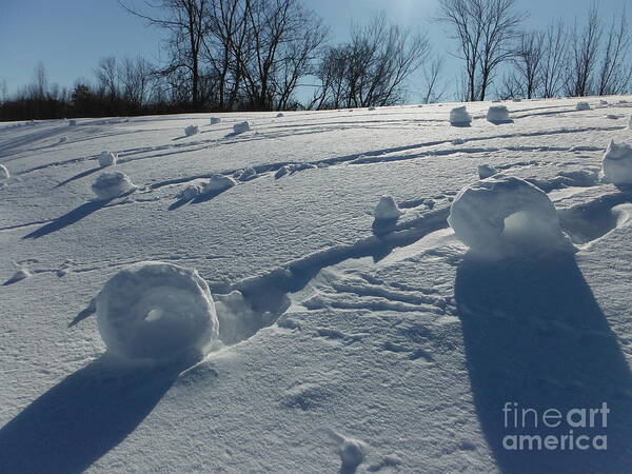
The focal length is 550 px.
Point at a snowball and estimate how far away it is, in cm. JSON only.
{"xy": [506, 217], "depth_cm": 183.0}
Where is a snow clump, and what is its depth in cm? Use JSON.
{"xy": [156, 312], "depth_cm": 165.7}
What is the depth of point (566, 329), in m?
1.485
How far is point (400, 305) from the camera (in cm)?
165.2
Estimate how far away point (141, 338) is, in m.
1.528
